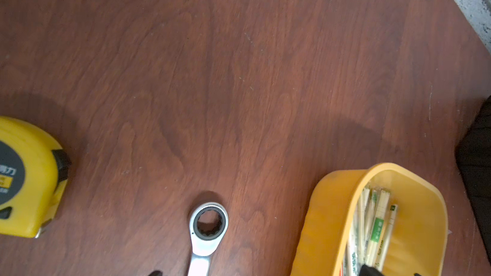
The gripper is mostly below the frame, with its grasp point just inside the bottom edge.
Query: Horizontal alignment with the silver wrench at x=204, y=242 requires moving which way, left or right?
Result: left
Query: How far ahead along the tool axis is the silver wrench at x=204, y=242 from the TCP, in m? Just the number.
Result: 0.053
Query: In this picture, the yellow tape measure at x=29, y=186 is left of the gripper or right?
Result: left
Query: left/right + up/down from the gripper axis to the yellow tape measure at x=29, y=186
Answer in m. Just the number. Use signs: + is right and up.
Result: [-0.124, 0.028]
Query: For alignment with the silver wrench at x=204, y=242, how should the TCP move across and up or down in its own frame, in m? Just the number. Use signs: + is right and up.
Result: [-0.049, -0.041]
